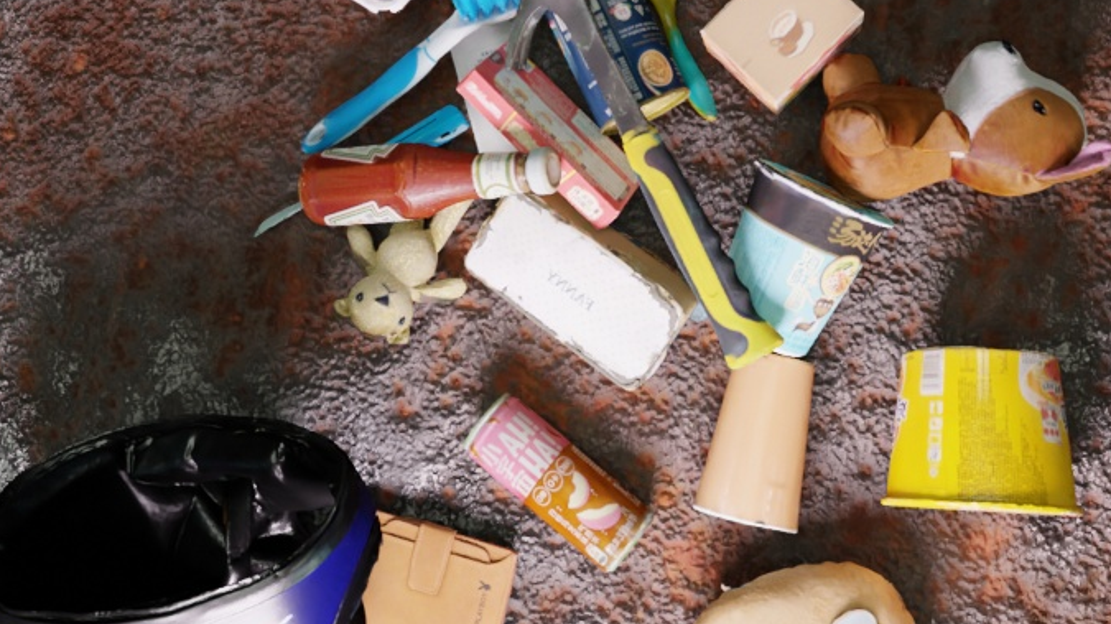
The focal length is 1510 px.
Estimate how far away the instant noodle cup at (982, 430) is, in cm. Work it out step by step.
Edge pixels: (886, 475), (1073, 475)
Actual size ≈ 13.2 cm
Size in the image = 1073 − 886 = 187 px
Depth = focal length × actual size / size in the image = 1510 × 13.2 / 187 = 106.6 cm
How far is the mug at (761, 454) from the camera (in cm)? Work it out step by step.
Edge pixels: (776, 354), (746, 526)
Actual size ≈ 12.9 cm
Size in the image = √((776 − 746)² + (526 − 354)²) = 175 px
Depth = focal length × actual size / size in the image = 1510 × 12.9 / 175 = 111.3 cm
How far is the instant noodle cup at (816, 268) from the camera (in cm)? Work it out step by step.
Edge pixels: (850, 202), (775, 352)
Actual size ≈ 12.4 cm
Size in the image = √((850 − 775)² + (352 − 202)²) = 168 px
Depth = focal length × actual size / size in the image = 1510 × 12.4 / 168 = 111.5 cm
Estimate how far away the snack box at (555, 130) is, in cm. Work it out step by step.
Edge pixels: (478, 63), (625, 206)
Actual size ≈ 15.6 cm
Size in the image = √((625 − 478)² + (206 − 63)²) = 205 px
Depth = focal length × actual size / size in the image = 1510 × 15.6 / 205 = 114.9 cm
